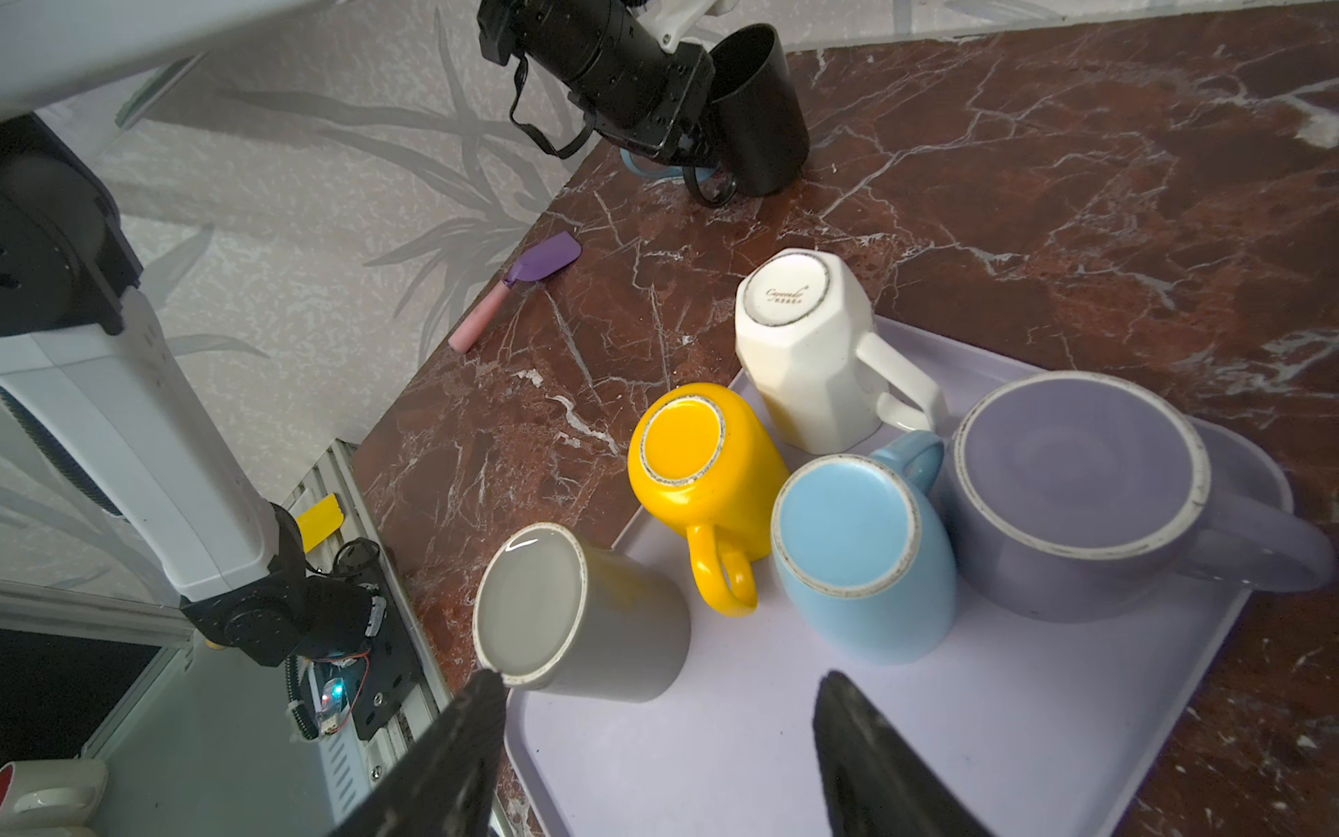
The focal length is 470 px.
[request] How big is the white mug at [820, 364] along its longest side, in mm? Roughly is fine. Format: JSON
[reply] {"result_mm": 125}
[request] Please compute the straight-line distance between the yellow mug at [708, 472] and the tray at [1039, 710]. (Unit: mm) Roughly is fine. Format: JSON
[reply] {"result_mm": 181}
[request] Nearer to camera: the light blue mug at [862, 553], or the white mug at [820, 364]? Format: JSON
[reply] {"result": "light blue mug"}
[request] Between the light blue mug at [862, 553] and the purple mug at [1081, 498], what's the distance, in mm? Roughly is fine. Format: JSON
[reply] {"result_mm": 81}
